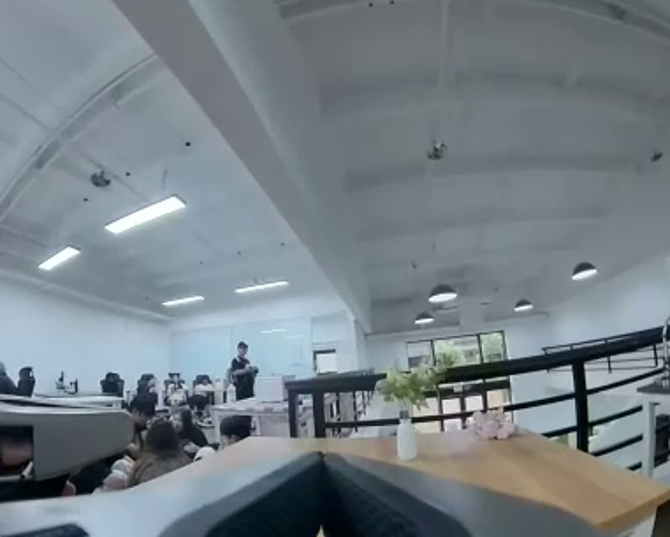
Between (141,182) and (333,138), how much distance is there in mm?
2664

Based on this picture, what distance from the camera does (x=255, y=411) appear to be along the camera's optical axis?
210.5 centimetres

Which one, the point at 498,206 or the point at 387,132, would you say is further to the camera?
the point at 498,206

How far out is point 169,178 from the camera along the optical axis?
3293 millimetres

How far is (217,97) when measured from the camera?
3.833 feet

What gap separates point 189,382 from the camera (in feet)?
18.605

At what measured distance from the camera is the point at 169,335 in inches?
252.69

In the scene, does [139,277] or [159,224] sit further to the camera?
[139,277]

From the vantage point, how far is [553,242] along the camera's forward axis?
220.36 inches

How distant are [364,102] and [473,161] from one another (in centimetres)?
200.7

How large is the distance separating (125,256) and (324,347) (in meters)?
4.848

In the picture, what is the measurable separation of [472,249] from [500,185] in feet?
6.666

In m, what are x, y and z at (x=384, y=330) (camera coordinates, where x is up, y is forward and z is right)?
(-1.488, 6.327, 1.219)

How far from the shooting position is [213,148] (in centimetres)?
303.3

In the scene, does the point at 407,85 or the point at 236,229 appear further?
the point at 236,229

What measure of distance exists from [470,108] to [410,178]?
1.355m

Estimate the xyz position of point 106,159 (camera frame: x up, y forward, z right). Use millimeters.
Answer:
(1485, 2645, -2804)

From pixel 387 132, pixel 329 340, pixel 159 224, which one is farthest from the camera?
pixel 329 340

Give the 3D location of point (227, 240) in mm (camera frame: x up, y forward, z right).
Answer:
(598, 5083, -2115)

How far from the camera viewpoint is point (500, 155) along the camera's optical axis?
11.701ft

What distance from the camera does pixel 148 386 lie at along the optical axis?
508.3 centimetres

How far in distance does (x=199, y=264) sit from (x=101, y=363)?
328.0cm

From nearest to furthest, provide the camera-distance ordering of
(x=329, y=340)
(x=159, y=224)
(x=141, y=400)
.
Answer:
1. (x=141, y=400)
2. (x=159, y=224)
3. (x=329, y=340)
